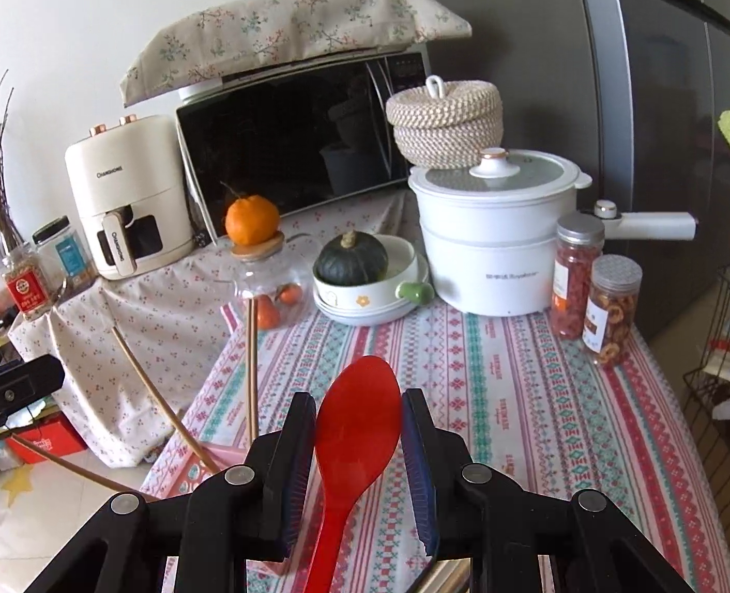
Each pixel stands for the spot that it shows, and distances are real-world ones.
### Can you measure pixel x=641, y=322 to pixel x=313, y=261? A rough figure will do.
Best guess: 28 in.

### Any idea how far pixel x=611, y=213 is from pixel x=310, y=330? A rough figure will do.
Close to 19 in.

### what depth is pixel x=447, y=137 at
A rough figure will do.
Somewhere near 18 in.

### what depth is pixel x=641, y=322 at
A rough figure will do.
I'd say 27 in.

